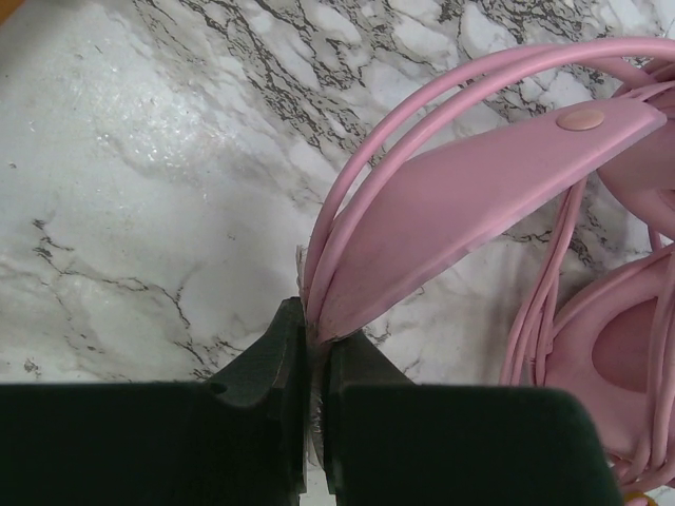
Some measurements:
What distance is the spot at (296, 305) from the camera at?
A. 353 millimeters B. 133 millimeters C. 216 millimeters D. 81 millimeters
B.
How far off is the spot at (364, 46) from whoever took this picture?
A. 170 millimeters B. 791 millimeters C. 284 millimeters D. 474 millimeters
A.
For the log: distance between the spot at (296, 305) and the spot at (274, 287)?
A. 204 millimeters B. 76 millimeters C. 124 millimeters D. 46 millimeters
D.
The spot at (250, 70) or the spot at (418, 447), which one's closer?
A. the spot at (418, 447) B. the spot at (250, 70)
A.
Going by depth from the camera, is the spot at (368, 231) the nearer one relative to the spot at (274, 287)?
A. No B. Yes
B.
